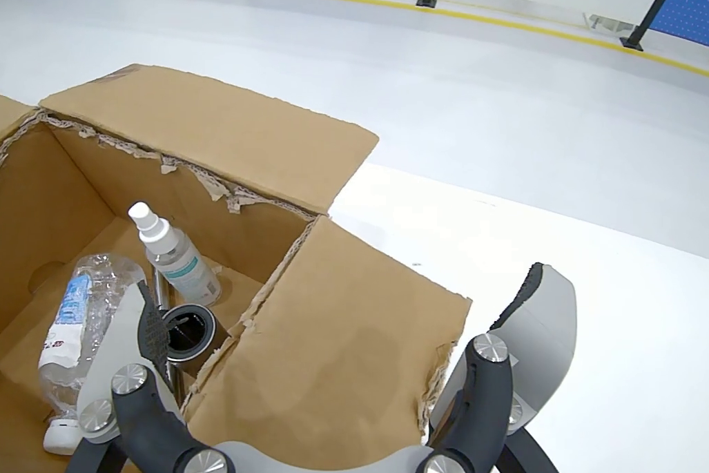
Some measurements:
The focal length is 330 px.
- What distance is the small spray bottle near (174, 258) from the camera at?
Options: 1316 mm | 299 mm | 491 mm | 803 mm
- 299 mm
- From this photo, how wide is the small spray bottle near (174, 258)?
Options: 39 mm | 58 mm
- 39 mm
